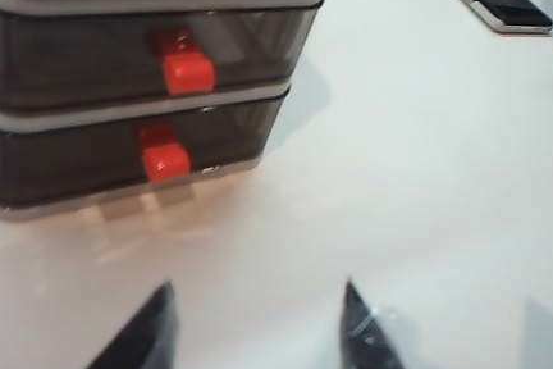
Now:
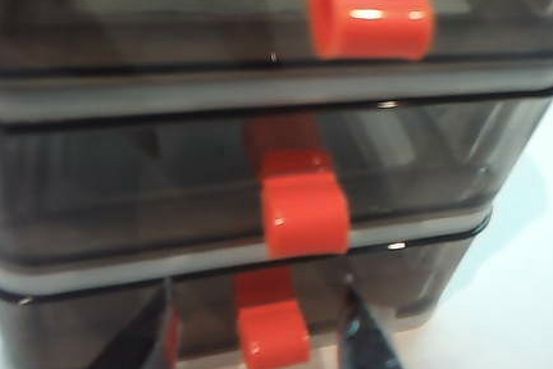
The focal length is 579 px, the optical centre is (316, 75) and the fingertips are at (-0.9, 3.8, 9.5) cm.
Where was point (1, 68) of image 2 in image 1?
out of view
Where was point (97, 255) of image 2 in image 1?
[63, 106]
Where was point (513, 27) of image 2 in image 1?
out of view
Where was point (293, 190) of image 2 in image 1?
[182, 59]
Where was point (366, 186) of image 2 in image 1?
[220, 65]
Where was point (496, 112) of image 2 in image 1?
[287, 20]
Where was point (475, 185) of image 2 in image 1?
[279, 69]
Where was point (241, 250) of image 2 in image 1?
[148, 104]
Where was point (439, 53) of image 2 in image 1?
out of view
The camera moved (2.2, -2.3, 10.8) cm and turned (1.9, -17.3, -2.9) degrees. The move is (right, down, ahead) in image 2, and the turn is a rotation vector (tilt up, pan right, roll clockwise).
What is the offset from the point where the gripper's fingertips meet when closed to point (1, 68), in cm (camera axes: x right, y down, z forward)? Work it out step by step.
Same point in image 1: out of view, so can't triangulate
Depth ≈ 9.2 cm
Right of the camera = (x - centre x) × depth / focal length = (1 - 316) × 9.2 / 579 = -5.0 cm
Down from the camera = (y - centre y) × depth / focal length = (68 - 75) × 9.2 / 579 = -0.1 cm
From the fingertips = (right, down, depth) - fingertips = (-5.0, -0.1, 9.2) - (-0.9, 3.8, 9.5) = (-4.1, -3.9, -0.3) cm
Between the fingers? no
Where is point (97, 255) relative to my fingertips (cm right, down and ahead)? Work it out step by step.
Same point in image 1: (63, 106)
Lens distortion: small
Corrected for the turn = (63, 106) rotated by (-1.9, 17.3, 2.9) degrees = (250, 115)
Parallax in x = 250 - 97 = 153 px
Pixels from centre = 250 - 316 = -66 px
Depth = (focal length × move right - pixels from centre × move ahead) / parallax = (579 × 2.2 - (-66) × 10.8) / 153 = (1273.8 - (-712.8)) / 153 = 1986.6 / 153 = 13.0 cm
Right of the camera = (x - centre x) × depth / focal length = (97 - 316) × 13.0 / 579 = -4.9 cm
Down from the camera = (y - centre y) × depth / focal length = (255 - 75) × 13.0 / 579 = 4.0 cm
From the fingertips = (right, down, depth) - fingertips = (-4.9, 4.0, 13.0) - (-0.9, 3.8, 9.5) = (-4.0, 0.2, 3.5) cm
Between the fingers? no
